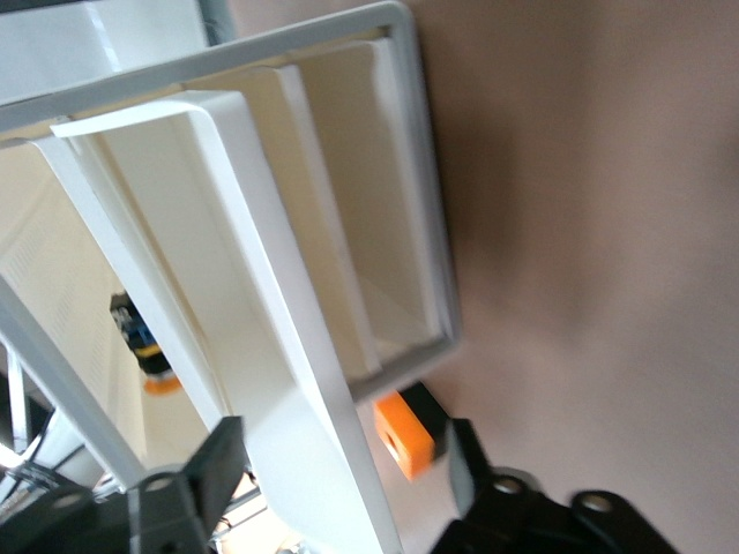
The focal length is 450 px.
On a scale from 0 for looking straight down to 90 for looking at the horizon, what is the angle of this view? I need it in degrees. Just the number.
71
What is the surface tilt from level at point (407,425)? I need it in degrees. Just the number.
88
